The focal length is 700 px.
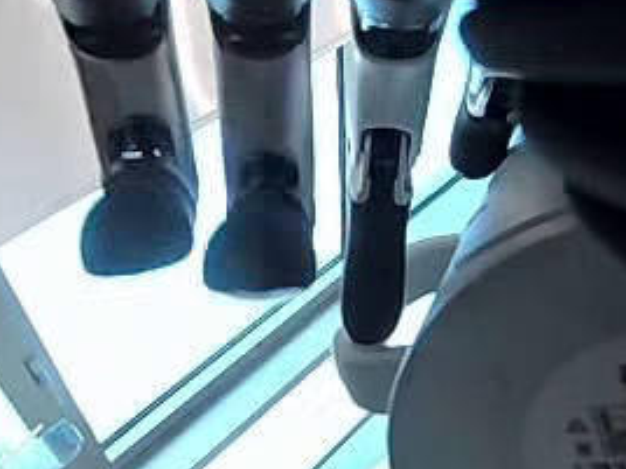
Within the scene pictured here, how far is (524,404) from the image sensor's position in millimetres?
140

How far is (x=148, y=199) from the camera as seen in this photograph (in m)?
0.124

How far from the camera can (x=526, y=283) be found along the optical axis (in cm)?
12.7

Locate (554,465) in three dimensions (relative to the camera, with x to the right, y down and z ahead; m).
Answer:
(0.047, 0.045, 0.141)

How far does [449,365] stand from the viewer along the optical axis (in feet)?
0.471

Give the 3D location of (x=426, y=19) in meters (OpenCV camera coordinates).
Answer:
(0.018, -0.035, 0.111)

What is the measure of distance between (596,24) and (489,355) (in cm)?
9.2

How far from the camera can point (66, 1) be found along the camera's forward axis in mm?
98

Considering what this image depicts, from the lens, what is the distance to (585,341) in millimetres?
128

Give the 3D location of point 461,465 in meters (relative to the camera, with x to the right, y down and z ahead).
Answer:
(0.031, 0.048, 0.152)

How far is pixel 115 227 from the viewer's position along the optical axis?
12.9cm

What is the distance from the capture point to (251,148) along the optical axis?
0.416 feet

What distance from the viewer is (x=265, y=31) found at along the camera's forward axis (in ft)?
0.351
